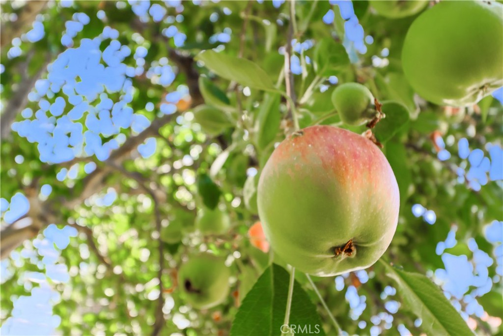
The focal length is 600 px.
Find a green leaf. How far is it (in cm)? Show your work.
Position in the image: (236, 70)
Opposite edges: (198, 54), (277, 90)
Size in pixels = sqrt((277 - 198)**2 + (90 - 54)**2) = 87 px
Actual size ~ 5.0 cm
Distance from the camera = focal length * actual size / size in pixels = 600 * 5.0 / 87 = 34.5 cm
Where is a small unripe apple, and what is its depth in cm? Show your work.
Position in the image: (328, 201)
Opposite edges: (309, 127), (347, 270)
Size in pixels = sqrt((347 - 309)**2 + (270 - 127)**2) = 148 px
Actual size ~ 7.0 cm
Distance from the camera = focal length * actual size / size in pixels = 600 * 7.0 / 148 = 28.4 cm
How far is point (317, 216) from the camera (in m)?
0.275
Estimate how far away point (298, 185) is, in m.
0.278
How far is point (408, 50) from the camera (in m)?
0.350
